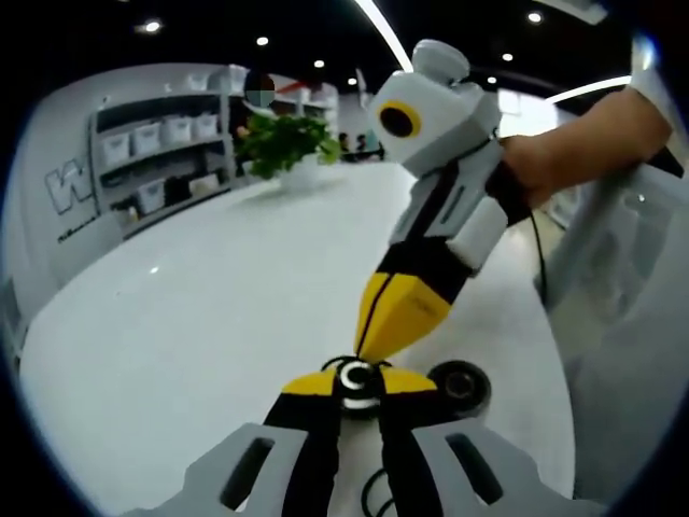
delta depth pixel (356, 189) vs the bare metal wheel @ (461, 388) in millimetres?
616 mm
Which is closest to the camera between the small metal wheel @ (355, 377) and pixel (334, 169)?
the small metal wheel @ (355, 377)
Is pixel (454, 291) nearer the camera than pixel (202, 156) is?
yep
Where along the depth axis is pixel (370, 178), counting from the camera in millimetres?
912 mm
